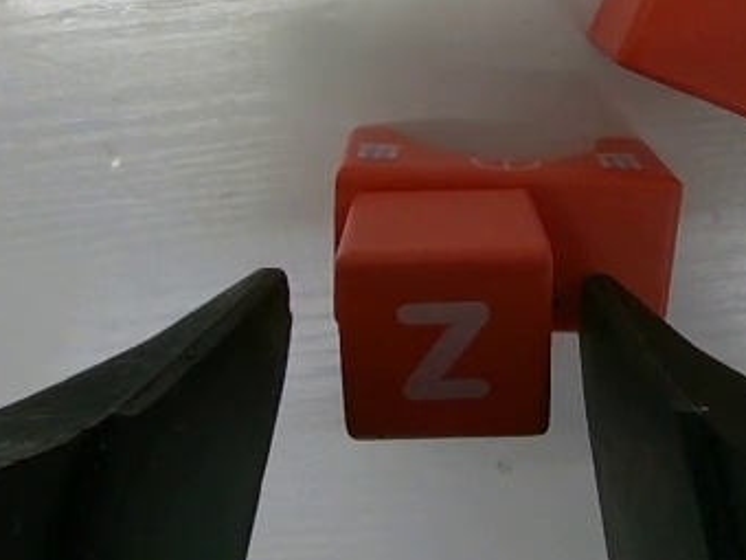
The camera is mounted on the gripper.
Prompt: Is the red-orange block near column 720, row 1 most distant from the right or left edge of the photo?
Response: Left

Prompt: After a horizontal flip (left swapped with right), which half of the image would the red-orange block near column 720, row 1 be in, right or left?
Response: Left

